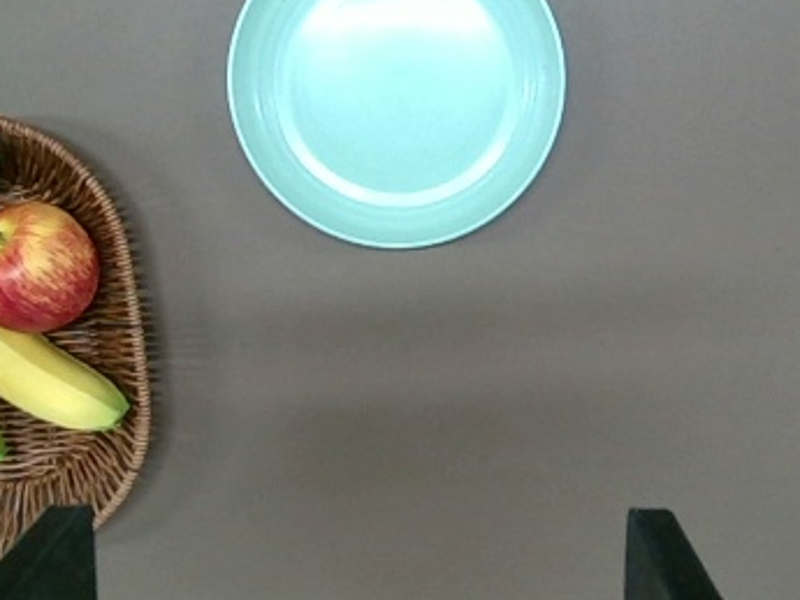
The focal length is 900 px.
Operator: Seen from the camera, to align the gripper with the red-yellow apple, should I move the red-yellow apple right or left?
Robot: right
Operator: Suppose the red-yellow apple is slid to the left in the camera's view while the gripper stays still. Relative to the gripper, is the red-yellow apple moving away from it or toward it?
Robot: away from it
